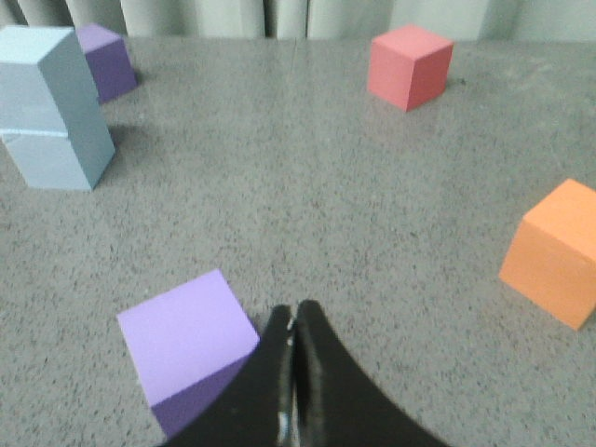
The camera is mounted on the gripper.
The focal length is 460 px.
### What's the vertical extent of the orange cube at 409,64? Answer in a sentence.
The orange cube at 409,64 stands 60 mm high.

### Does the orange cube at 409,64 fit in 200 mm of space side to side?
yes

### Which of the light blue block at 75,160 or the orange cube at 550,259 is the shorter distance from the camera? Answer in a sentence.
Of the orange cube at 550,259 and the light blue block at 75,160, the one nearer the lens is the orange cube.

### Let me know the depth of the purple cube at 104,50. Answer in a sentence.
Along the camera's viewing axis, the purple cube at 104,50 is 500 mm out.

